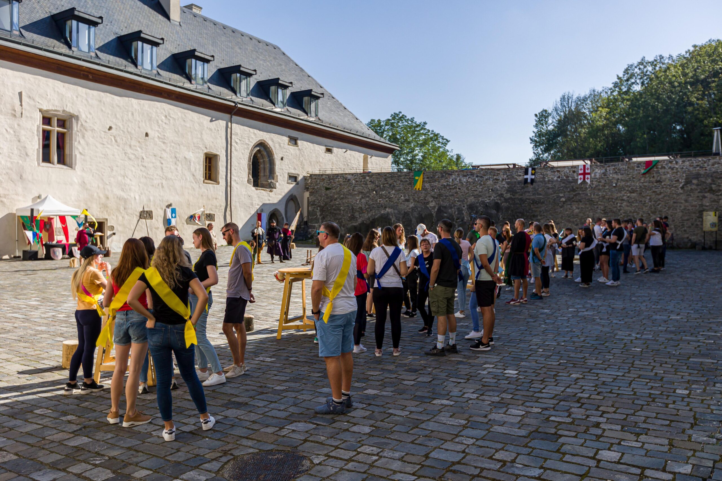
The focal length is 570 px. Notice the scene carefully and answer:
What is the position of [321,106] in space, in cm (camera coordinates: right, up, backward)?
(-266, 891, -3816)

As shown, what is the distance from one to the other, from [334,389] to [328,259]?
1.15m

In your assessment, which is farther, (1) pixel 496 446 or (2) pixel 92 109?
(2) pixel 92 109

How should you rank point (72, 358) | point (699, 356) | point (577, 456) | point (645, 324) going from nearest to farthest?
point (577, 456)
point (72, 358)
point (699, 356)
point (645, 324)

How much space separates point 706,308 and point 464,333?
5253 mm

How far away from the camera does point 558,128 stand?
63.8 m

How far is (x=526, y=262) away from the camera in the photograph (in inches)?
456

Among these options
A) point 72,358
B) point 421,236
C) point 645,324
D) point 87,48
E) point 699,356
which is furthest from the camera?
point 87,48

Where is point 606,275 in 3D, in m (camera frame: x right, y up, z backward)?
(6.45, -0.92, -15.02)

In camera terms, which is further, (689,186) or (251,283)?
(689,186)

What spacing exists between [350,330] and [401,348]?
2683mm

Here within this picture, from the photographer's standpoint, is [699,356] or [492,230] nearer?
[699,356]

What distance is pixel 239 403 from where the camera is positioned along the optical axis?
5.41 meters

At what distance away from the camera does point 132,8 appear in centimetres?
2875

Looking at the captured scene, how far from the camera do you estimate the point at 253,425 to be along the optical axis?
481cm

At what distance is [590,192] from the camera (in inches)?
1196

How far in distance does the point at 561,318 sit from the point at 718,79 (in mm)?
40109

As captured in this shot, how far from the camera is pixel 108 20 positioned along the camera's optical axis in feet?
87.2

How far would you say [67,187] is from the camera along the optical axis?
23.8m

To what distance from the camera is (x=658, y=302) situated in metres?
11.6

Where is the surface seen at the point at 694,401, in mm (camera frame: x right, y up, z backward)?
(3081, -1494, -5293)

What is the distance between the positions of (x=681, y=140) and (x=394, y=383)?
45.0 metres

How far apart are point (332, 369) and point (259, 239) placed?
673 inches
